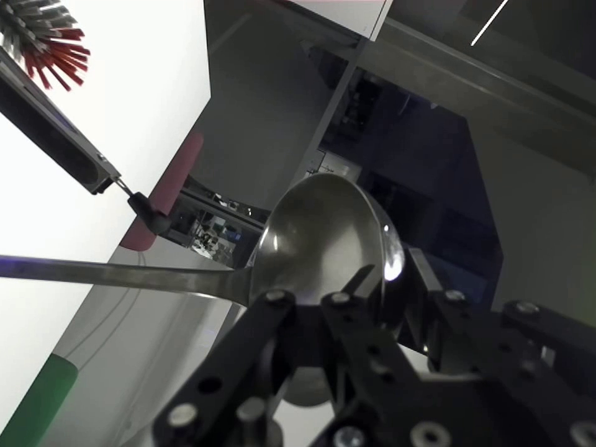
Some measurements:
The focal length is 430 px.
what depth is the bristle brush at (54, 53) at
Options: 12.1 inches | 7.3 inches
12.1 inches

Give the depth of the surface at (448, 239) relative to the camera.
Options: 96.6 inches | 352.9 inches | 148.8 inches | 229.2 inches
148.8 inches

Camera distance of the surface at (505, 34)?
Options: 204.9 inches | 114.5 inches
114.5 inches

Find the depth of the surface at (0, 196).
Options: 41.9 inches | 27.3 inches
27.3 inches

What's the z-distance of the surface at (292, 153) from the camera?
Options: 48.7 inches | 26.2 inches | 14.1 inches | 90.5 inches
90.5 inches

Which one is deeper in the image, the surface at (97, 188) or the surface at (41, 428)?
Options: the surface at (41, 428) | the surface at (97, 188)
the surface at (41, 428)

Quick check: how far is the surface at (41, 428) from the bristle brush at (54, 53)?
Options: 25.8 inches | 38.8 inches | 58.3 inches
58.3 inches

